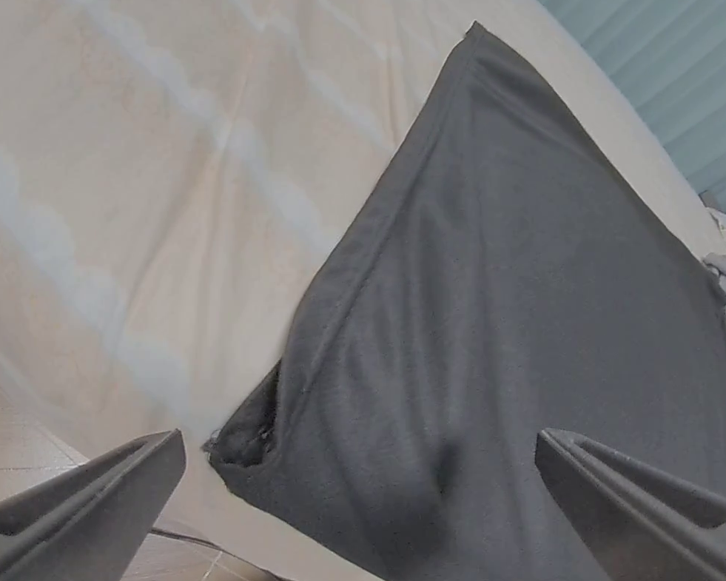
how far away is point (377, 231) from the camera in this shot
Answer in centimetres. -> It's roughly 15.2 cm from the lens.
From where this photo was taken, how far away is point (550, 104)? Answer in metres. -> It's 0.337 m away.
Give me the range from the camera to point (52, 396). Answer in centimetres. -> Its depth is about 10.3 cm.
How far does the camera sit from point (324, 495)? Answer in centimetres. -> Roughly 11.0 cm from the viewpoint.
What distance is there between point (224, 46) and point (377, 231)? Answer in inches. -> Roughly 4.4 in in a straight line.
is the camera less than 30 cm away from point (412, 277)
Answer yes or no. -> yes
